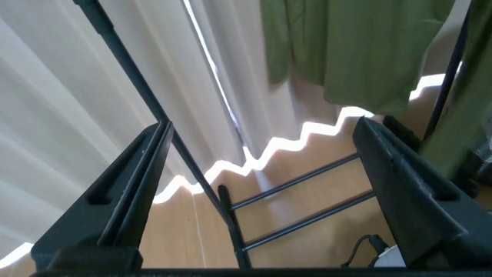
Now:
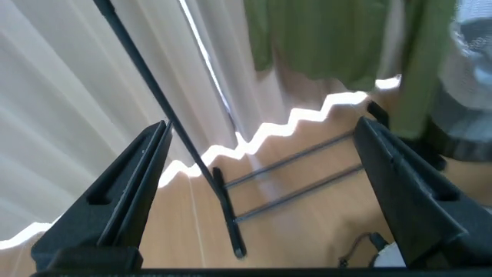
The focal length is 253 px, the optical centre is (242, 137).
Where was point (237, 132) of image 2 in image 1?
[244, 147]
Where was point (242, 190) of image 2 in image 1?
[250, 211]
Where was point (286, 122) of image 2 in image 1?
[298, 138]
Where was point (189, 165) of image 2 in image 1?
[192, 182]
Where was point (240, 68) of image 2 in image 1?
[250, 79]
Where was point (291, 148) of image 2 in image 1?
[303, 165]
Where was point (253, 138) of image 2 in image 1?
[262, 155]
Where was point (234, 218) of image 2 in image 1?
[244, 245]
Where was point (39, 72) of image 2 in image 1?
[25, 85]
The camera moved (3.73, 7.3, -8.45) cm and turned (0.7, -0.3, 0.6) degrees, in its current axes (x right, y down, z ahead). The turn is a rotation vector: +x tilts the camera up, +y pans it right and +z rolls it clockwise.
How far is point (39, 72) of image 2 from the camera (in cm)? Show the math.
In image 1: (25, 85)
Lens distortion: small
Corrected for the turn = (25, 85) rotated by (-0.7, 0.3, -0.6) degrees = (27, 91)
Shift in y = 91 - 72 = 19 px
Pixels from centre = 91 - 137 = -46 px
Depth = (focal length · move down - pixels from centre · move ahead) / shift = (253 · 7.3 - (-46) · (-8.45)) / 19 = (1846.9 - 388.7) / 19 = 1458.2 / 19 = 76.7 cm
